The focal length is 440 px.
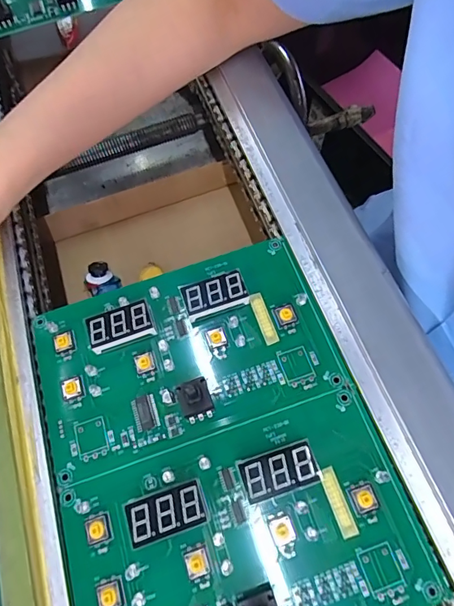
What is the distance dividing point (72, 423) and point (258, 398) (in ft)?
0.344

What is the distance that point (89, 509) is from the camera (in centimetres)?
23.9

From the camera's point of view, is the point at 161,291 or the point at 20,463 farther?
the point at 161,291

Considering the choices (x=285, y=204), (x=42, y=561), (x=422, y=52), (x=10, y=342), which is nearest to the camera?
(x=422, y=52)

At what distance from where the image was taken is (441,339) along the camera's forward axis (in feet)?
0.926

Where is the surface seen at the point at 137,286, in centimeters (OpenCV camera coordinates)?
(-5.7, -1.2, 27.7)

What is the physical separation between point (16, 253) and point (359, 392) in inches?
9.23

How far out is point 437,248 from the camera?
10.10 inches

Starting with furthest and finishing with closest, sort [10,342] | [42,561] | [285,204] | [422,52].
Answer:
1. [285,204]
2. [10,342]
3. [42,561]
4. [422,52]

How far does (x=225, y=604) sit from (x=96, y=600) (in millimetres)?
62

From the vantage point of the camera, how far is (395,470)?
0.246 metres

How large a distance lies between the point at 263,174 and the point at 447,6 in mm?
138

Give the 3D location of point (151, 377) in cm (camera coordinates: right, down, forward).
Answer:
(-4.4, 4.1, 25.9)

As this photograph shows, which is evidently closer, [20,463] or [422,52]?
[422,52]

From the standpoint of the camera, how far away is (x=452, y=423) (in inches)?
9.66

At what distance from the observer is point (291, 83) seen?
380mm

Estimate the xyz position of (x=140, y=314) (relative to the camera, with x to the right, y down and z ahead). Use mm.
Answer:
(-51, 5, 260)

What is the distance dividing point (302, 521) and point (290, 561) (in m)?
0.018

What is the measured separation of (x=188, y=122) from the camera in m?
0.409

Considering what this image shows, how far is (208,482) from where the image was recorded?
240mm

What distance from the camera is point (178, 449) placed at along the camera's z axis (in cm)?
24.6

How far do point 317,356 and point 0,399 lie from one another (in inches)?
7.10
